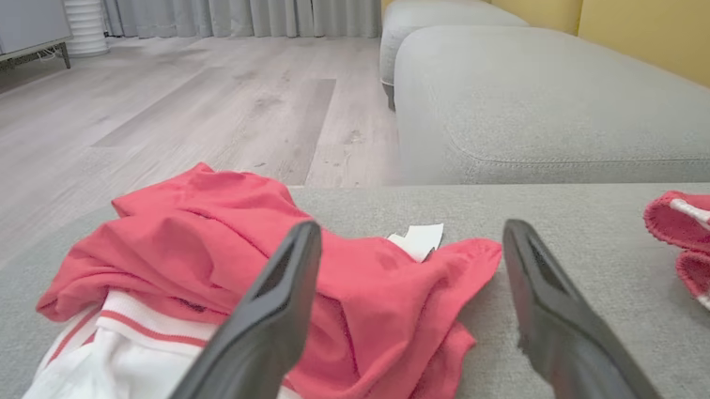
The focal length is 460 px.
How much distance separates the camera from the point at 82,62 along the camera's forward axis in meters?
2.828

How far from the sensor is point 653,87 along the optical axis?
2.332 ft

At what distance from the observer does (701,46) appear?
2.820 feet

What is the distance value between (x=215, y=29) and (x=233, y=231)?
377.8cm

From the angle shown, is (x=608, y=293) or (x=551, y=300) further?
(x=608, y=293)

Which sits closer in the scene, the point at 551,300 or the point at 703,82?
the point at 551,300

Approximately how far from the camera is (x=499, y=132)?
1.944 feet

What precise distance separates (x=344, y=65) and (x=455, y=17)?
0.978 metres

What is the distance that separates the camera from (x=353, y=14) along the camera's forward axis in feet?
11.538

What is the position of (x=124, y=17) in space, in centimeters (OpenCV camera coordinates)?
(-169.9, -135.7, 359.4)

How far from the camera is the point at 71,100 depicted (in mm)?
2100

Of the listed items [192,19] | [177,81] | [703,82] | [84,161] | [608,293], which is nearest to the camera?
[608,293]

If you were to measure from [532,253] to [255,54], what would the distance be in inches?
119.45

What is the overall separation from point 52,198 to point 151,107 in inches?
31.72

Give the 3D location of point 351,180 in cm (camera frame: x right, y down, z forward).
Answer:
(-0.5, -5.2, 127.1)

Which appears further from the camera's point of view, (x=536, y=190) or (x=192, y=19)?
(x=192, y=19)

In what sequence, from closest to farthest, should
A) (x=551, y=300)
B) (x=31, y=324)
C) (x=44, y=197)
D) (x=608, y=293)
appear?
(x=551, y=300) → (x=608, y=293) → (x=31, y=324) → (x=44, y=197)

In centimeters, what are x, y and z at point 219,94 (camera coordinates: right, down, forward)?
(-59.3, -46.8, 212.0)

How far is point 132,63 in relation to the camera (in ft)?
9.119

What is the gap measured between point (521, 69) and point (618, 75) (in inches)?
6.83

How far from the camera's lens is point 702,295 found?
218 mm

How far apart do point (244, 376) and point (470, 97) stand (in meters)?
0.704

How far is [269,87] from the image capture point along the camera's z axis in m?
2.196
